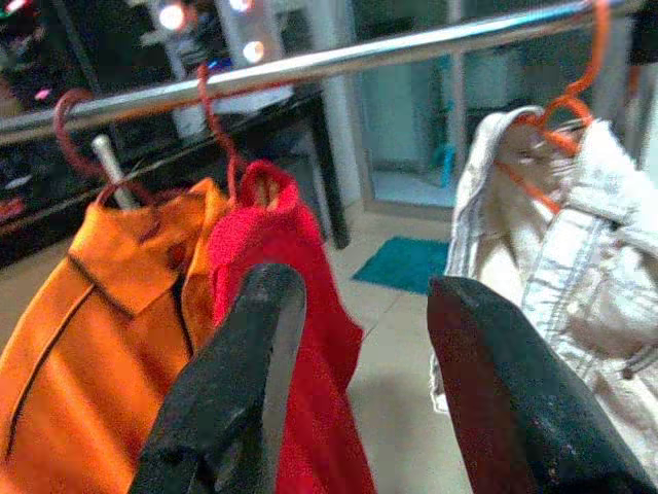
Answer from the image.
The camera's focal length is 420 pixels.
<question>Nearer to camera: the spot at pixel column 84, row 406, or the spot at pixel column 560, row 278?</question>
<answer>spot at pixel column 84, row 406</answer>
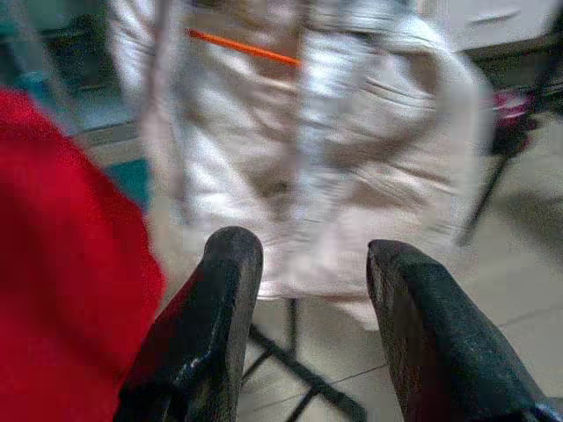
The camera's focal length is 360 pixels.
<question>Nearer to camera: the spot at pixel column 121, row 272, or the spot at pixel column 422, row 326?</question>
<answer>spot at pixel column 422, row 326</answer>
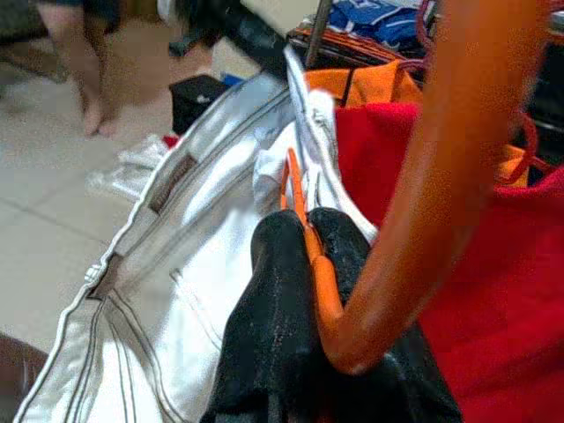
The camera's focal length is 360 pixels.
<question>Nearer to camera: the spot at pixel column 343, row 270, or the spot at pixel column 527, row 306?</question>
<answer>spot at pixel column 343, row 270</answer>
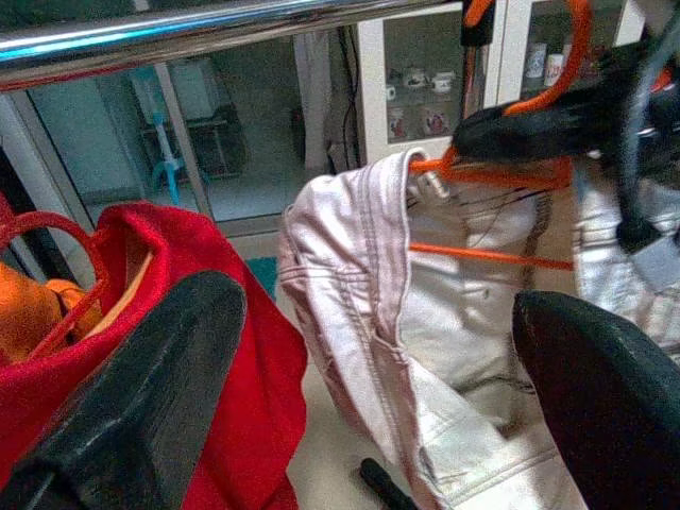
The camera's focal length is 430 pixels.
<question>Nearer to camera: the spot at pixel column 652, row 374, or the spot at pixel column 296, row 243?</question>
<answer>spot at pixel column 652, row 374</answer>
